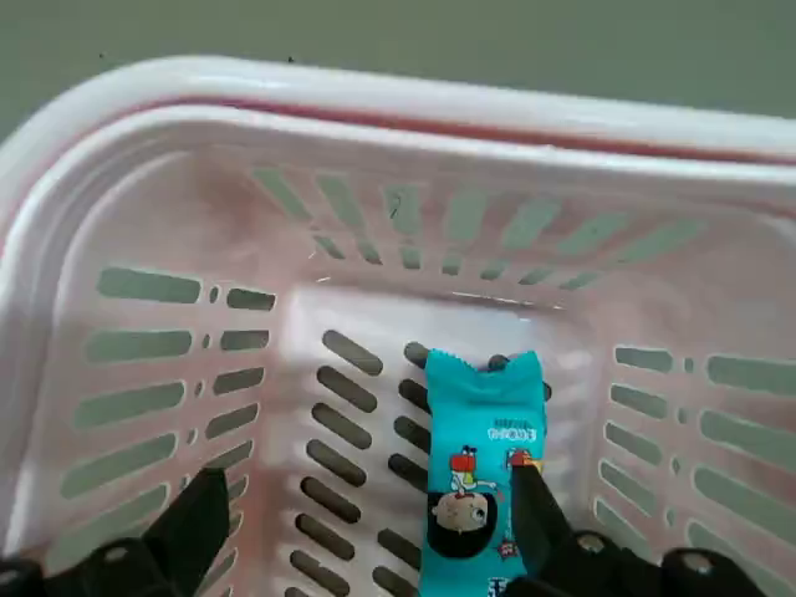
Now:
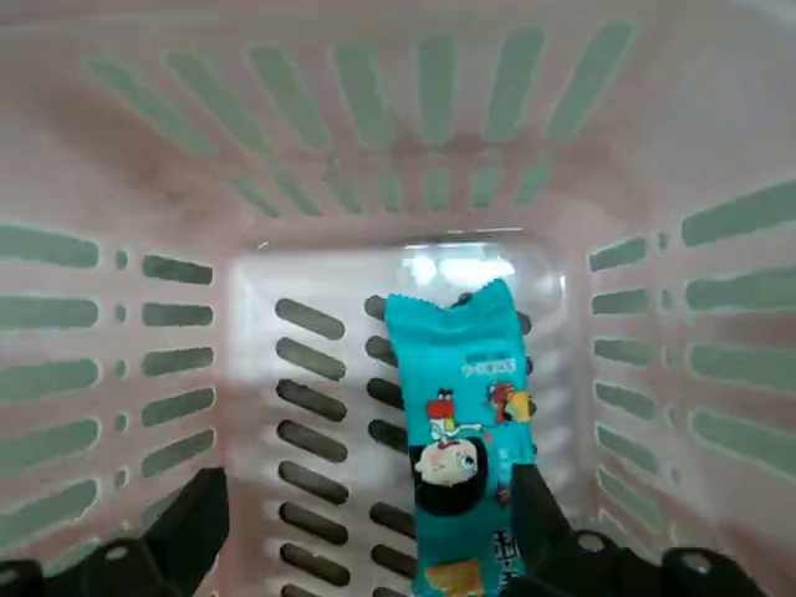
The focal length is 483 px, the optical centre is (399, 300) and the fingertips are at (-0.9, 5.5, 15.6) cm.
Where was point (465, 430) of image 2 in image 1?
[481, 486]
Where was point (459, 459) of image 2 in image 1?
[471, 510]
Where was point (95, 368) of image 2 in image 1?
[182, 389]
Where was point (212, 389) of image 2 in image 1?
[257, 405]
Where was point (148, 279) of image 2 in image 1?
[229, 309]
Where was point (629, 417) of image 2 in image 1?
[629, 503]
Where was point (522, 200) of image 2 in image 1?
[566, 288]
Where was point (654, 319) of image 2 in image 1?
[668, 428]
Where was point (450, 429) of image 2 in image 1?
[469, 483]
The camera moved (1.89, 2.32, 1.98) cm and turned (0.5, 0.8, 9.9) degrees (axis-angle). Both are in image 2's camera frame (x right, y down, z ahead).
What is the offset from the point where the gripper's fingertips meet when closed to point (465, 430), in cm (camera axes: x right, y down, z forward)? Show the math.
In image 1: (481, 486)
Lens distortion: small
With the camera's turn undone = (481, 486) rotated by (-0.5, -0.8, -9.9) degrees = (505, 474)
Parallax in y = 474 − 430 = 44 px
Pixels from centre = 474 − 300 = 174 px
Depth = (focal length × move down − pixels from centre × move ahead) / parallax = (483 × 2.32 − 174 × 1.98) / 44 = (1120.56 − 344.52) / 44 = 776.04 / 44 = 17.6 cm
Right of the camera = (x − centre x) × depth / focal length = (465 − 399) × 17.6 / 483 = 2.4 cm
Down from the camera = (y − centre y) × depth / focal length = (430 − 300) × 17.6 / 483 = 4.7 cm
Offset = (right, down, depth) − fingertips = (2.4, 4.7, 17.6) − (-0.9, 5.5, 15.6) = (3.3, -0.8, 2.0) cm
Is that point where the fingertips would close? no
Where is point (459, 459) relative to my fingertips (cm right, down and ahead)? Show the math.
In image 1: (471, 510)
Lens distortion: small
With the camera's turn undone = (471, 510) rotated by (-0.5, -0.8, -9.9) degrees = (500, 500)
Parallax in x = 500 − 459 = 41 px
Pixels from centre = 500 − 399 = 101 px
Depth = (focal length × move right − pixels from centre × move ahead) / parallax = (483 × 1.89 − 101 × 1.98) / 41 = (912.87 − 199.98) / 41 = 712.89 / 41 = 17.4 cm
Right of the camera = (x − centre x) × depth / focal length = (459 − 399) × 17.4 / 483 = 2.2 cm
Down from the camera = (y − centre y) × depth / focal length = (459 − 300) × 17.4 / 483 = 5.7 cm
Offset = (right, down, depth) − fingertips = (2.2, 5.7, 17.4) − (-0.9, 5.5, 15.6) = (3.1, 0.2, 1.8) cm
Is that point where the fingertips would close? no
